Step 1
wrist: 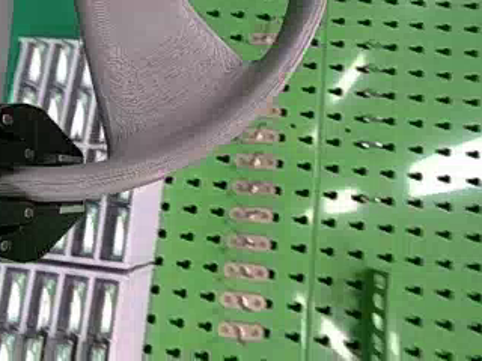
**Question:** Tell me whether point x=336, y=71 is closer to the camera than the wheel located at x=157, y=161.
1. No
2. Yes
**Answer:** 1. No

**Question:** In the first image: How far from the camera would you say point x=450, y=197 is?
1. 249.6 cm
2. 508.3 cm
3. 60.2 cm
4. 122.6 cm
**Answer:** 3. 60.2 cm

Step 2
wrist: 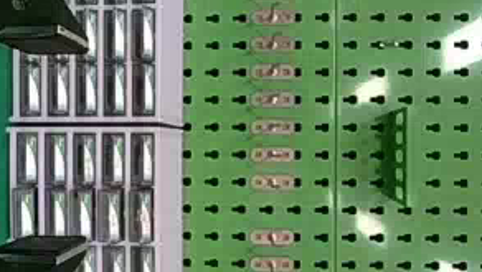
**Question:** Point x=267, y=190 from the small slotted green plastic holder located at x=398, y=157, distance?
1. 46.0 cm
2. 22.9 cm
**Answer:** 2. 22.9 cm

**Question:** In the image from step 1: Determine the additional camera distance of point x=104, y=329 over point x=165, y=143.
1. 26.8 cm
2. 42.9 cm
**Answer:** 1. 26.8 cm

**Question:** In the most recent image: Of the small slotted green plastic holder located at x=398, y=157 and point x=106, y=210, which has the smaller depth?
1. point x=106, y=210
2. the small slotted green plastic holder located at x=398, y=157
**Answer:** 1. point x=106, y=210

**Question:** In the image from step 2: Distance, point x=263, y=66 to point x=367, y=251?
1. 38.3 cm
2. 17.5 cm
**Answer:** 1. 38.3 cm

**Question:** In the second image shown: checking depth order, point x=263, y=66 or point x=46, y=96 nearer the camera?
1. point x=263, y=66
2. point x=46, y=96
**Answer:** 2. point x=46, y=96

